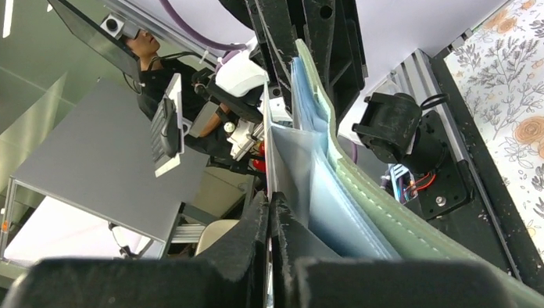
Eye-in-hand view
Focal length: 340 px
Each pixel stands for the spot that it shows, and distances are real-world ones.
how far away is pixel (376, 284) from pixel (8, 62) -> 3.61 metres
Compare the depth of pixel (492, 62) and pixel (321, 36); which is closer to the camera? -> pixel (321, 36)
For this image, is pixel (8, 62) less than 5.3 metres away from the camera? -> yes
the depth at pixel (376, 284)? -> 0.03 metres
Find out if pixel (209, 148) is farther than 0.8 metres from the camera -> yes
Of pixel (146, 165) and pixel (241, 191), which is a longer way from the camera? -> pixel (241, 191)
